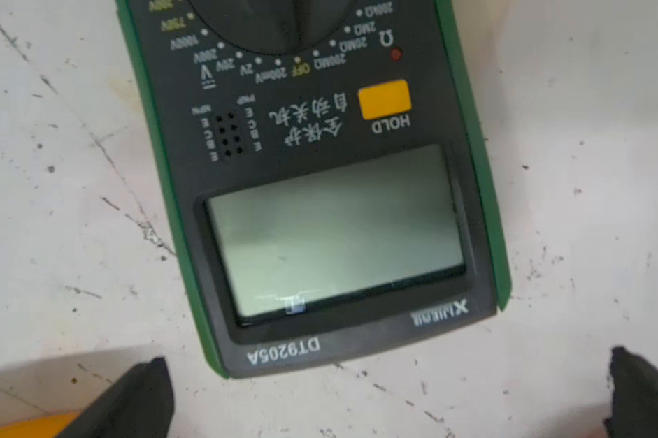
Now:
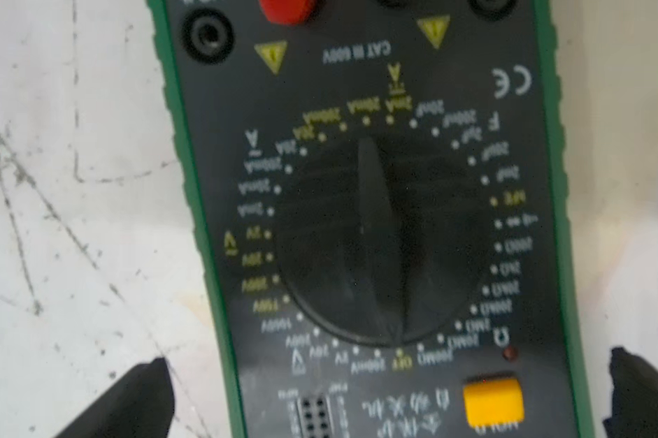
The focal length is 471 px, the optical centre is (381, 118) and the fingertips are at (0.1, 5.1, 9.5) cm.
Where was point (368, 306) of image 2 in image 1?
[264, 16]
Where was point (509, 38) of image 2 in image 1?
out of view
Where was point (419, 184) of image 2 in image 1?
out of view
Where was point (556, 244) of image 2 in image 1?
out of view
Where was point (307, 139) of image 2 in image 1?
out of view
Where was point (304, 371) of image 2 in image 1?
[214, 86]
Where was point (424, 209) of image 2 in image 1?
out of view
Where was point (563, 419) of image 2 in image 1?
[449, 115]
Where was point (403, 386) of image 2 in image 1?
[304, 92]
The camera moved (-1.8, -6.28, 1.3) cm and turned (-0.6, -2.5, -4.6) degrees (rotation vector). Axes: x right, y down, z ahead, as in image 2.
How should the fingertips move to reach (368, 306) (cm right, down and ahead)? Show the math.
Same point in image 1: (264, 16)
Lens distortion: small
Corrected for the turn = (264, 16) rotated by (0.6, 2.5, 4.6) degrees = (294, 4)
Disparity in y = 4 - 306 = -302 px
Pixels from centre = 4 - 118 = -114 px
Depth = (focal length × move down - pixels from centre × move ahead) / disparity = (471 × (-6.28) - (-114) × 1.3) / (-302) = (-2957.88 - (-148.2)) / (-302) = -2809.68 / (-302) = 9.3 cm
Right of the camera ≈ -0.3 cm
Down from the camera ≈ 3.5 cm
Offset = (right, down, depth) - fingertips = (-0.3, 3.5, 9.3) - (0.1, 5.1, 9.5) = (-0.4, -1.6, -0.2) cm
Would the fingertips close on that exact spot? maybe
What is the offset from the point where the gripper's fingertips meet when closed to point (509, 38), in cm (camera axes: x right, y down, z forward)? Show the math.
Same point in image 1: out of view, so can't triangulate
Depth by eye ≈ 9.2 cm
Right of the camera ≈ 2.5 cm
Down from the camera ≈ -1.4 cm
Offset = (right, down, depth) - fingertips = (2.5, -1.4, 9.2) - (0.1, 5.1, 9.5) = (2.4, -6.5, -0.3) cm
Would the fingertips close on that exact spot? no
